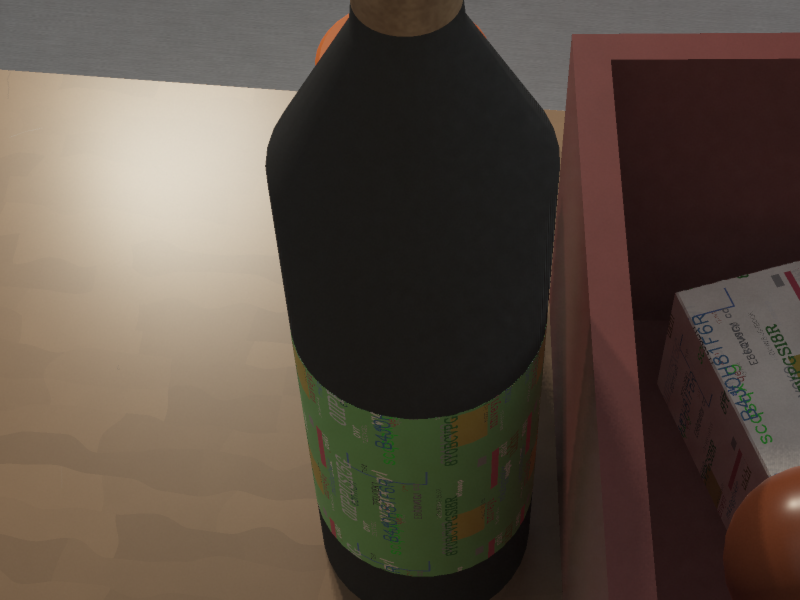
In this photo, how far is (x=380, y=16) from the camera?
376mm

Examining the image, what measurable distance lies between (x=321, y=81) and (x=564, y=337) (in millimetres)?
219

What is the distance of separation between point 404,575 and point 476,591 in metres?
0.037

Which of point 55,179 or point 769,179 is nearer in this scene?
point 769,179

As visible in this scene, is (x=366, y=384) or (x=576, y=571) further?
(x=576, y=571)

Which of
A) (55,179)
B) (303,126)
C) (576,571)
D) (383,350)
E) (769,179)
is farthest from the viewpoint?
(55,179)

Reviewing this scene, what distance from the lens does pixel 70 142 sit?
76.3 centimetres

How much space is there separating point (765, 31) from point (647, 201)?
5.037ft

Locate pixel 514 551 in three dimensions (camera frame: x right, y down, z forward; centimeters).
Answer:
(4.6, 10.1, 59.1)

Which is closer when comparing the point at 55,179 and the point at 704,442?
the point at 704,442

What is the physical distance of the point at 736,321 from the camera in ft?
1.950

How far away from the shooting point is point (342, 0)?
2120 mm

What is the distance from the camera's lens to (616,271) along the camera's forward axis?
0.489m

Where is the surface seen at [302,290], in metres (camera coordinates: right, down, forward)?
(-0.030, -0.003, 0.447)

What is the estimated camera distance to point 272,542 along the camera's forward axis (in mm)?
623

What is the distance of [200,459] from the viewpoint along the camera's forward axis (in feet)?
2.126

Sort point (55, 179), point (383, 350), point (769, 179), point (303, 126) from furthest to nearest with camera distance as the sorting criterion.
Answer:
point (55, 179) → point (769, 179) → point (383, 350) → point (303, 126)

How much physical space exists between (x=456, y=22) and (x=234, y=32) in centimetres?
174.7

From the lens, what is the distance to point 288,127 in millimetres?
426

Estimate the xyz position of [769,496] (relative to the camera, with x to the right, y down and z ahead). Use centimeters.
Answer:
(12.4, 6.6, 49.2)

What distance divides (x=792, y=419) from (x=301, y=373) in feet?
0.648

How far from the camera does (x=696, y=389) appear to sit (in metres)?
0.609

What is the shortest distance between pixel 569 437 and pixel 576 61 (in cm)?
14.3
